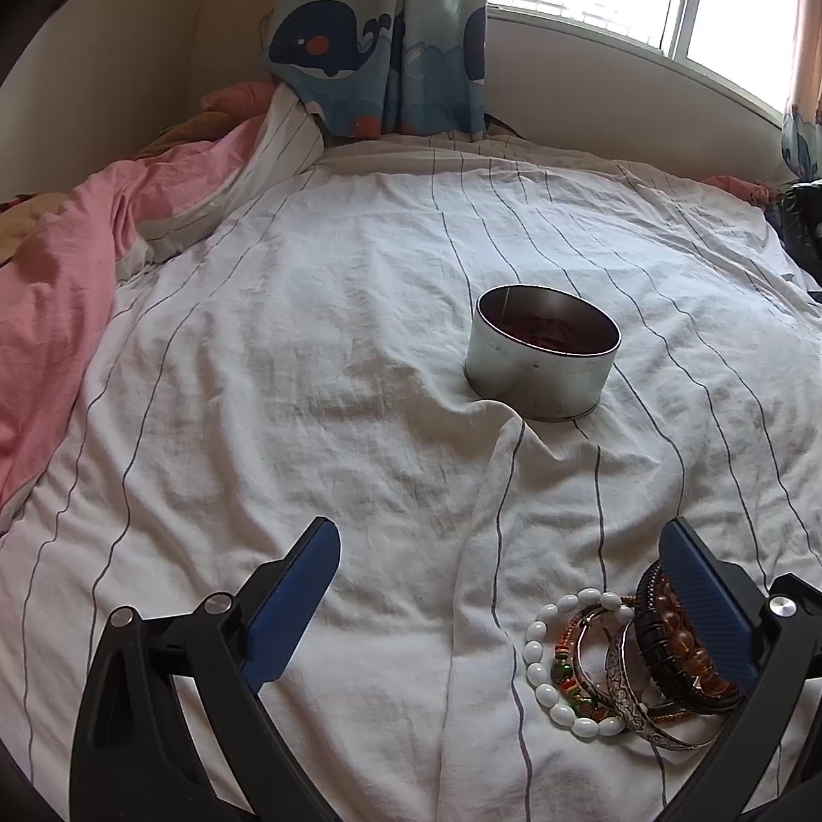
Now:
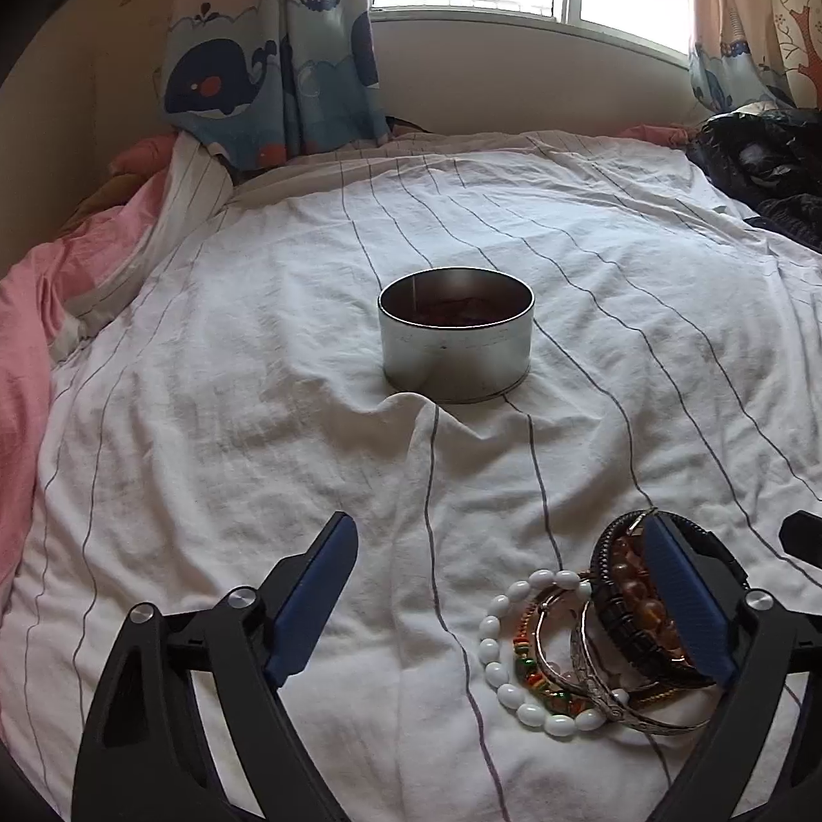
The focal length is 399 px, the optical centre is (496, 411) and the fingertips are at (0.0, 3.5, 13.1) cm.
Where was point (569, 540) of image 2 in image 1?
[615, 566]
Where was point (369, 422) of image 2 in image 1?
[455, 421]
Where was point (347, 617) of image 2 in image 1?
[404, 600]
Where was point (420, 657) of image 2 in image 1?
[473, 649]
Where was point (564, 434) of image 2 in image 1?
[625, 470]
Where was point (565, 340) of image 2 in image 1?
[635, 381]
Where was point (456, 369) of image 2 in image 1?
[538, 387]
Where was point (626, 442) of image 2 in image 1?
[679, 489]
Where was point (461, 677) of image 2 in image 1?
[509, 672]
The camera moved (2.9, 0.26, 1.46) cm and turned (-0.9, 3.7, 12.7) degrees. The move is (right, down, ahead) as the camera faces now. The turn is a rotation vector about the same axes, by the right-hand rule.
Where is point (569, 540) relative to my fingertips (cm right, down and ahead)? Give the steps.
Match in image 1: (615, 566)
Lens distortion: too large to triangulate
Depth by eye: about 16.6 cm
Right of the camera: about 3.2 cm
Down from the camera: about 5.6 cm
From the fingertips = (right, down, depth) - fingertips = (3.2, 5.6, 16.6) - (0.0, 3.5, 13.1) = (3.2, 2.1, 3.5) cm
Would closing now pinch that exact spot? no
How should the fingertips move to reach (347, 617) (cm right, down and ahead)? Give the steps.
Match in image 1: (404, 600)
Lens distortion: too large to triangulate
Depth by eye: about 13.1 cm
Right of the camera: about -5.7 cm
Down from the camera: about 7.9 cm
From the fingertips = (right, down, depth) - fingertips = (-5.7, 7.9, 13.1) - (0.0, 3.5, 13.1) = (-5.7, 4.4, 0.0) cm
Would closing now pinch that exact spot? no
